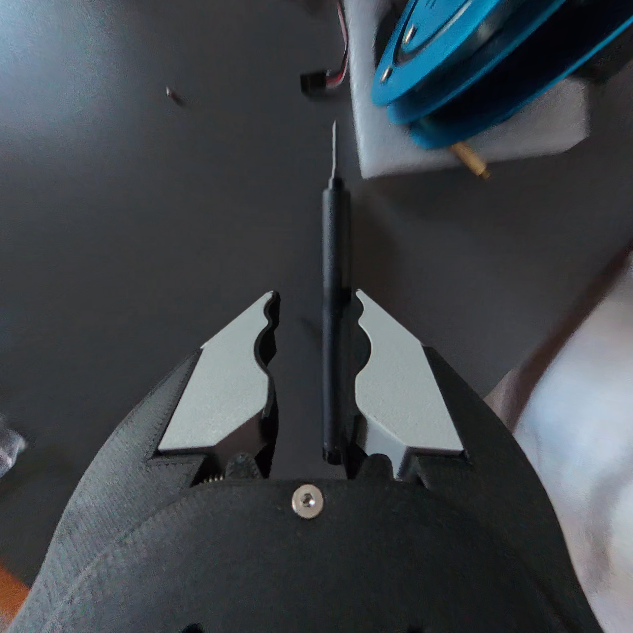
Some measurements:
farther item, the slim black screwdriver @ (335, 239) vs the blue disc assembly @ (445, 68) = the slim black screwdriver
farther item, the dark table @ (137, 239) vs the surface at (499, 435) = the dark table @ (137, 239)
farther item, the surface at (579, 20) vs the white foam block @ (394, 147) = the white foam block @ (394, 147)
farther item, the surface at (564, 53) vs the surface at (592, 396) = the surface at (592, 396)
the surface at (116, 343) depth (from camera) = 16.5 centimetres
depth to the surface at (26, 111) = 15.8 centimetres
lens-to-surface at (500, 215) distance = 15.4 centimetres
